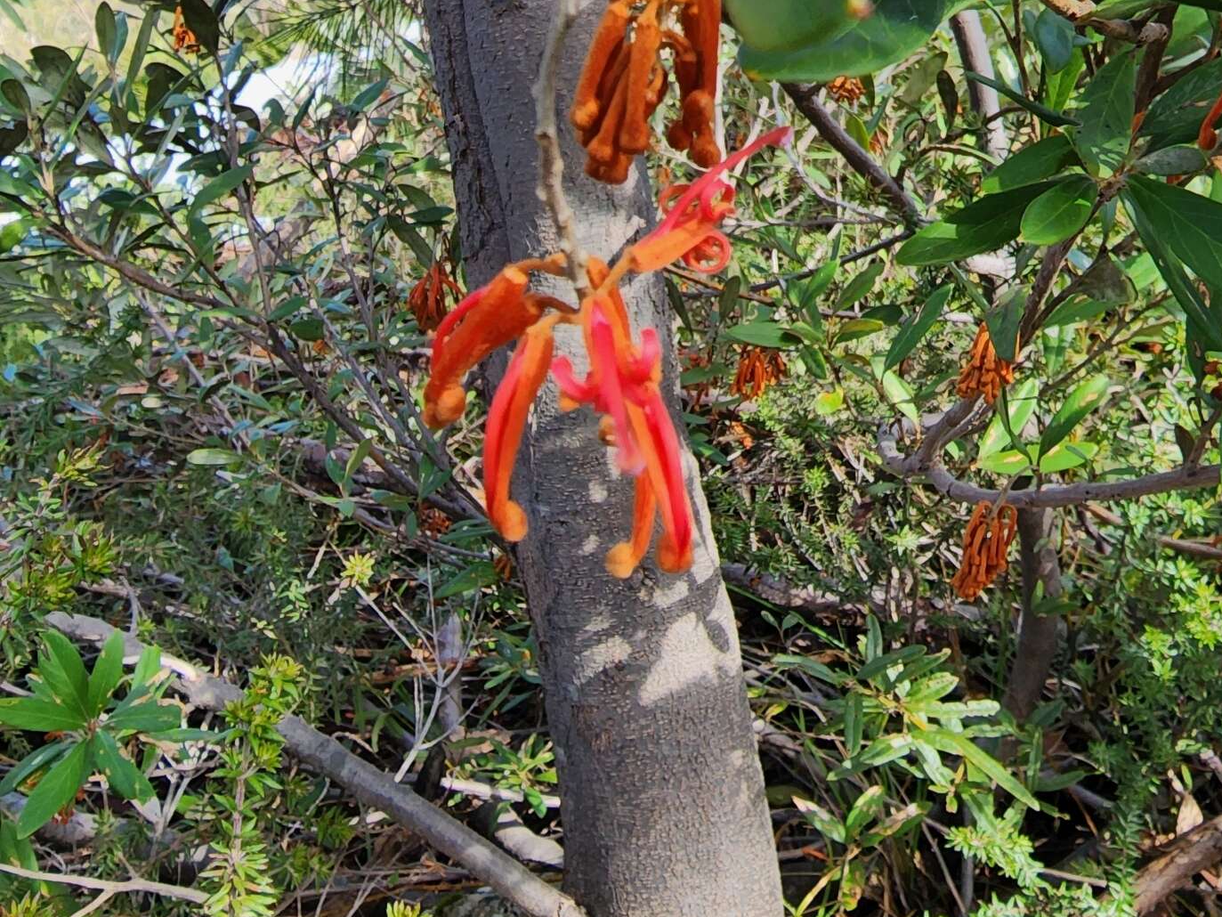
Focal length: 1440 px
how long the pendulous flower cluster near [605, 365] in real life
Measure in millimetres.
about 66 mm
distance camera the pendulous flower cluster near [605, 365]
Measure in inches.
about 7.4 in
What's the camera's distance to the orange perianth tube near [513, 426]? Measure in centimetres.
about 19.6 cm
